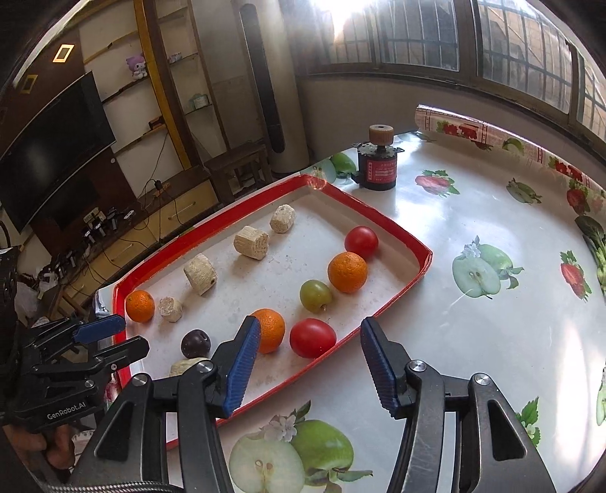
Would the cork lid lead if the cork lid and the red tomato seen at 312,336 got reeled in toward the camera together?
no
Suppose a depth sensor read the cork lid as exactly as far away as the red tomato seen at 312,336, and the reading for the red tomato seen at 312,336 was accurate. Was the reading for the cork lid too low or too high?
too low
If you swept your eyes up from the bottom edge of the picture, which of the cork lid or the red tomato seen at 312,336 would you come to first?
the red tomato
